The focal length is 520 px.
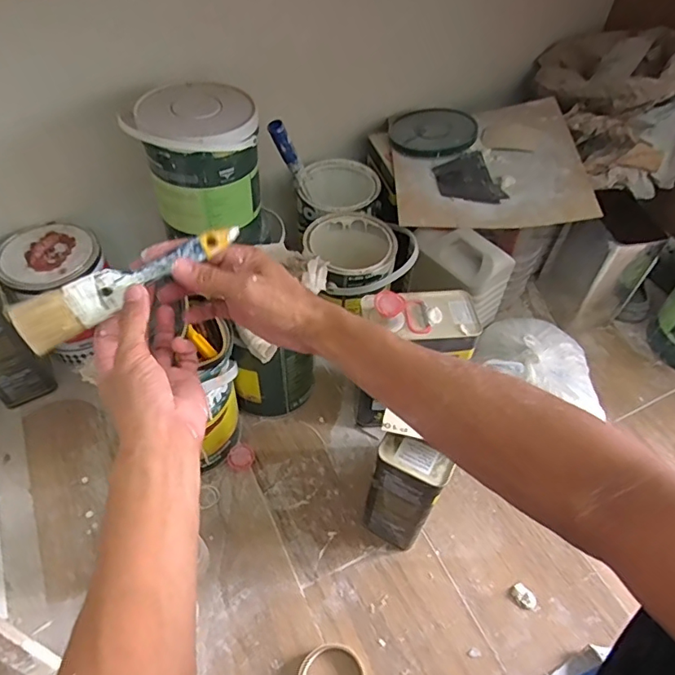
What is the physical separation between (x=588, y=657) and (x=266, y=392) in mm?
583

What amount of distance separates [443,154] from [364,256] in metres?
0.241

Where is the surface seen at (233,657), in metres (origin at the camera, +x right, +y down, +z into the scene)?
(-0.137, 0.422, 0.681)

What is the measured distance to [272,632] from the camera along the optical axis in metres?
0.702

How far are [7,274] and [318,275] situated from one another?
1.626ft

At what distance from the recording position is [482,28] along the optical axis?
46.24 inches

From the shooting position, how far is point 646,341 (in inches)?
41.93

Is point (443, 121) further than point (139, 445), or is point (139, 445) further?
point (443, 121)

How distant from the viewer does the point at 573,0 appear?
108.7 cm

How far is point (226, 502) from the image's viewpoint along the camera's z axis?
31.77 inches

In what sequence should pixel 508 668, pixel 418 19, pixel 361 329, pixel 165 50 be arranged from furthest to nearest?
1. pixel 418 19
2. pixel 165 50
3. pixel 508 668
4. pixel 361 329

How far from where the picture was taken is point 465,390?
0.373m

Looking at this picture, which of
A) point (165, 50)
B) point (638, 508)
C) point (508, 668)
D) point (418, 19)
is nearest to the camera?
point (638, 508)

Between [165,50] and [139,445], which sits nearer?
[139,445]

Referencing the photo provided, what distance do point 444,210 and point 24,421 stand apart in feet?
2.658

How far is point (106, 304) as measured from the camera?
0.414 meters

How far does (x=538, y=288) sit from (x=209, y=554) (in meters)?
0.879

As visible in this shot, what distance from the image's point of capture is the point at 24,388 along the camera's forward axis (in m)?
0.878

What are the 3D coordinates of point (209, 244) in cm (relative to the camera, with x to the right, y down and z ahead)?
(-10.7, -7.7, 42.9)

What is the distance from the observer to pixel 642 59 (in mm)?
1071

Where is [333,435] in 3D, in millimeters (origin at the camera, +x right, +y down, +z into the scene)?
(-6, 170, 895)

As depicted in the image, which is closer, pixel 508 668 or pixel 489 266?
pixel 508 668

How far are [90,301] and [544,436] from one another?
35.5 centimetres
